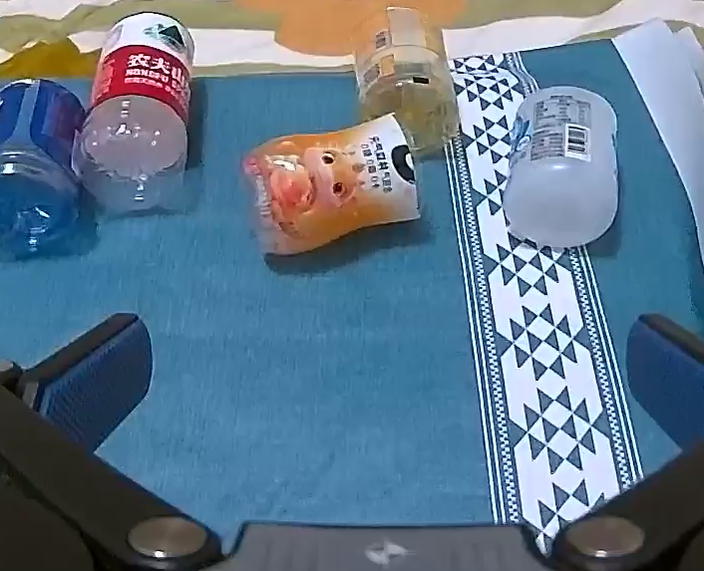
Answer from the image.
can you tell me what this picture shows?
a robot gripper is reaching over a teal cloth with a patterned white stripe, where several plastic bottles and containers are lying around.

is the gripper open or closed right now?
it's open

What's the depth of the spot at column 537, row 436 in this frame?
Roughly 12.9 in.

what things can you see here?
a few clear plastic bottles with different labels, an orange one with a cartoon face, a whitish translucent container, a teal cloth and a gripper.

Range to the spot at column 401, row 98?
Roughly 15.8 in.

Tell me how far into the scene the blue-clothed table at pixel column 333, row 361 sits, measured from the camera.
Roughly 14.0 in.

